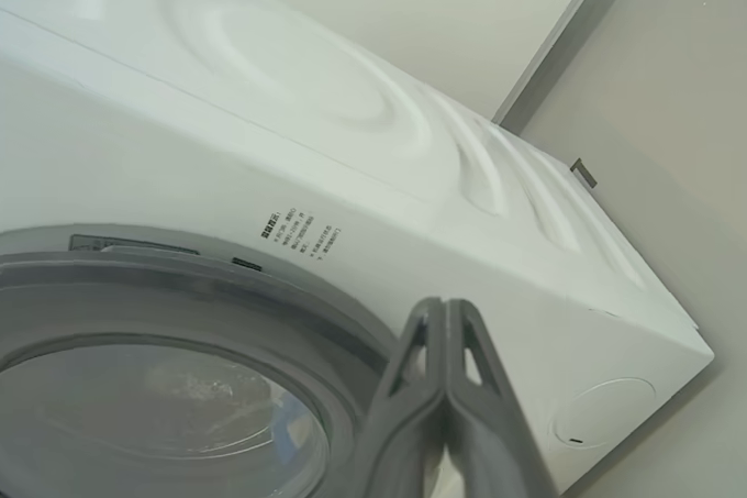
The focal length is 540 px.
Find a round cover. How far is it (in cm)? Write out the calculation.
Location: (601, 412)
Opposite edges: (569, 442), (643, 380)
Size in the image = √((643 − 569)² + (442 − 380)²) = 97 px
Physical size ≈ 9.4 cm
Distance from the camera = focal length × physical size / size in the image = 540 × 9.4 / 97 = 52.3 cm
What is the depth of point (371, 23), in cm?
82.3
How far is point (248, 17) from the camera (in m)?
0.505
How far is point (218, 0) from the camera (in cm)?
48.8
